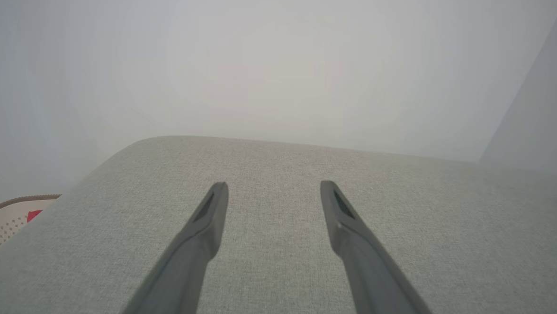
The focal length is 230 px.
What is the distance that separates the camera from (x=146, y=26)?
0.585 metres

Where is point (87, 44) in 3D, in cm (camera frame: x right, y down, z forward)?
(-50.6, -29.8, 60.3)

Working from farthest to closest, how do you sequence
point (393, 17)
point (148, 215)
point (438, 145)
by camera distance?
point (438, 145) → point (393, 17) → point (148, 215)

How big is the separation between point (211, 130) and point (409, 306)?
70.9cm

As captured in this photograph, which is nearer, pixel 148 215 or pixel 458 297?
pixel 458 297

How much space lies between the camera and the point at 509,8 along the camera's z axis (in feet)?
1.792

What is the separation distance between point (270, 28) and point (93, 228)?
0.554 metres

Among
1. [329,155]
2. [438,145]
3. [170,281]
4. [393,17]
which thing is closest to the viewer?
[170,281]

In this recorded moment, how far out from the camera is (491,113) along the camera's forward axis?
66.7cm

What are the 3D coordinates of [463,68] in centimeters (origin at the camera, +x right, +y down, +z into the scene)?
(49.7, -23.8, 61.4)

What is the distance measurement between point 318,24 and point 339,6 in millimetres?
61

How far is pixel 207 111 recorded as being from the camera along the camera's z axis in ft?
2.248

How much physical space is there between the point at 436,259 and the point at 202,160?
0.362 meters

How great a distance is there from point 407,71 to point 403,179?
0.381 meters

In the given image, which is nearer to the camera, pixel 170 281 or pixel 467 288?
pixel 170 281

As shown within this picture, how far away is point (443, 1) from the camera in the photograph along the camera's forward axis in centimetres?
54.7

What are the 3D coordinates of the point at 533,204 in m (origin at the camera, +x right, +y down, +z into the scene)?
(0.422, 0.077, 0.359)

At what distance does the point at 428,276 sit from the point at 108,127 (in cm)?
86.8

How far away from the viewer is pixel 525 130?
2.263ft

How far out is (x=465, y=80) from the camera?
0.628 m

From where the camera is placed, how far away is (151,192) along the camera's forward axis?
0.318 meters

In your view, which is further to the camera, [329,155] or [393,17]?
[393,17]

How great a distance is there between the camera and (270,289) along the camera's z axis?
0.689 feet
